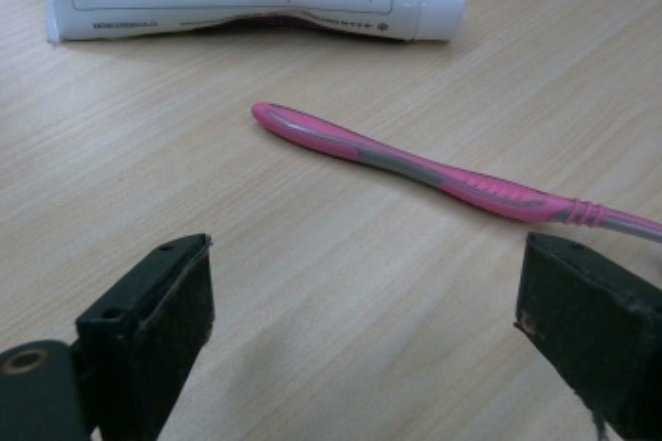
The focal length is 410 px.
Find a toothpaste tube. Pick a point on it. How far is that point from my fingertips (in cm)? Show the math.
Where the fingertips would meet: pixel (368, 253), depth ≈ 11.4 cm
Toothpaste tube: pixel (82, 19), depth ≈ 19.2 cm
Ahead = object depth - fingertip depth = 19.2 - 11.4 = 7.8 cm
Right of the fingertips ≈ -12.9 cm
Down from the fingertips ≈ -10.5 cm
Total distance = √(ahead² + right² + down²) = √(7.8² + (-12.9)² + (-10.5)²) = 18.4 cm
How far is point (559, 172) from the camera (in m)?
0.15
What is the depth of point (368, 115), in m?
0.17
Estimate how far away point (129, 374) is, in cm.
6.2
